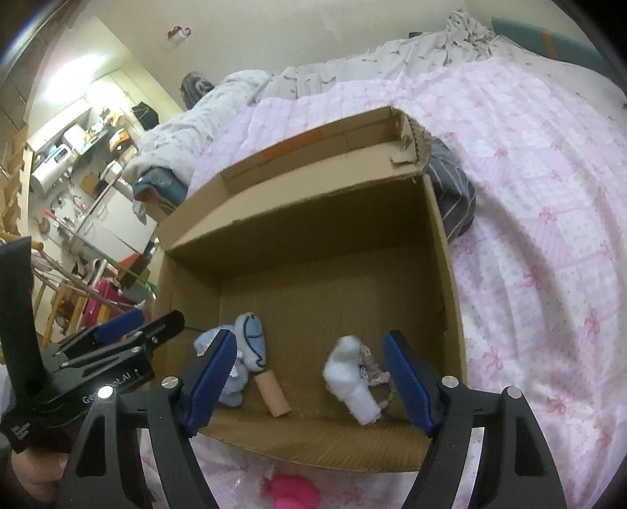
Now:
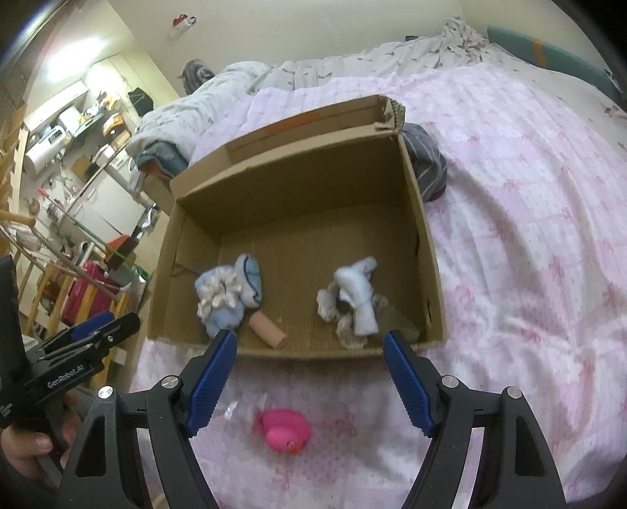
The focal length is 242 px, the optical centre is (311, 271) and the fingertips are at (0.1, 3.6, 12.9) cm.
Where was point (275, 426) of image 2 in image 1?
[282, 497]
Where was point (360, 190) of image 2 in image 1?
[375, 236]
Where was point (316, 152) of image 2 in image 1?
[324, 198]
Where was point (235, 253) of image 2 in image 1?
[235, 308]
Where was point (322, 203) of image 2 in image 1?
[331, 250]
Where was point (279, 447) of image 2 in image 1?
out of view
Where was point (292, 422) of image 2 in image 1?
[300, 492]
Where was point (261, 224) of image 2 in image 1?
[264, 271]
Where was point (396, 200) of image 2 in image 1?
[420, 242]
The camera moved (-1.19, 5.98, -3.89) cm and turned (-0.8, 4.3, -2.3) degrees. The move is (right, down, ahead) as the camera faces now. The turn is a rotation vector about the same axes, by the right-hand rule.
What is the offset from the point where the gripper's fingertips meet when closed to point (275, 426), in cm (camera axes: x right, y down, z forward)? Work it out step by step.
Match in image 1: (282, 497)
Lens distortion: too large to triangulate
Estimated depth ~ 18.0 cm
Right of the camera ~ -3.2 cm
Down from the camera ~ 13.8 cm
Offset = (right, down, depth) - fingertips = (-3.2, 13.8, 18.0) - (0.1, 3.6, 12.9) = (-3.3, 10.2, 5.1) cm
Would closing now pinch that exact spot? no
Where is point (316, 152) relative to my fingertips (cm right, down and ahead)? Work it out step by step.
Match in image 1: (324, 198)
Lens distortion: too large to triangulate
Estimated depth ~ 21.2 cm
Right of the camera ~ 0.5 cm
Down from the camera ~ -11.5 cm
Offset = (right, down, depth) - fingertips = (0.5, -11.5, 21.2) - (0.1, 3.6, 12.9) = (0.4, -15.1, 8.3) cm
Would closing now pinch that exact spot? no
